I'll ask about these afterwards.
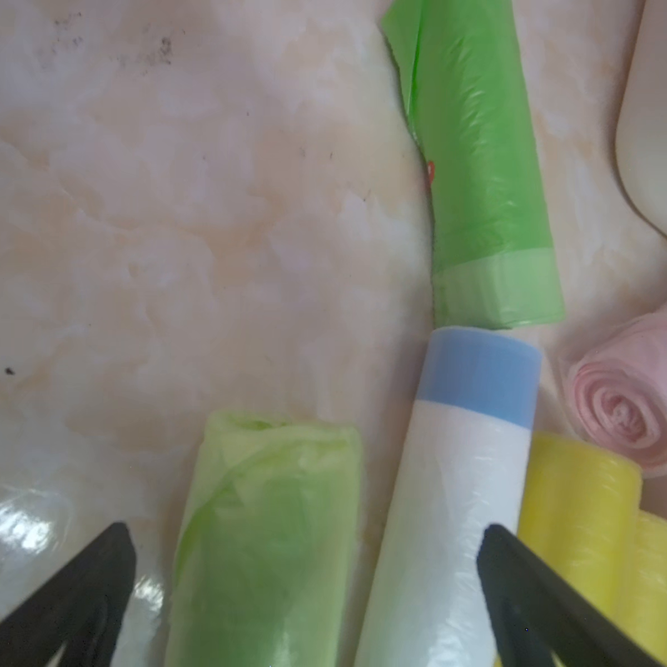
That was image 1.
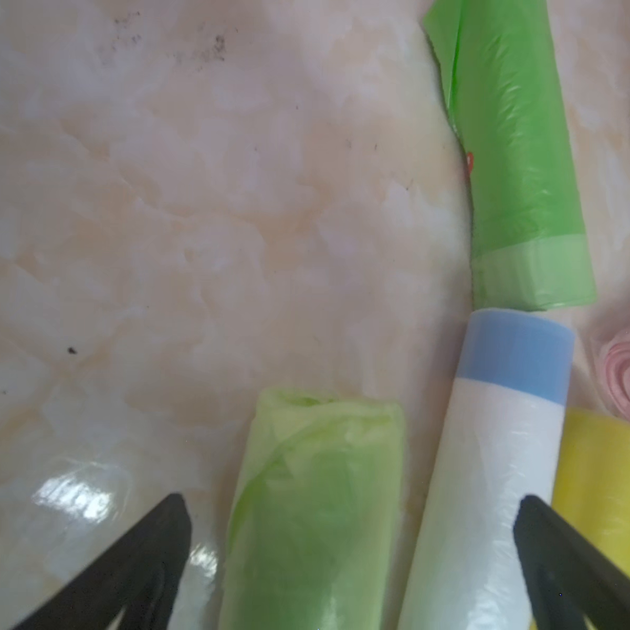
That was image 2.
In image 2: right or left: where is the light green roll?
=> Right.
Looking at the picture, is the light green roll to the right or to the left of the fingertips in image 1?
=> Right.
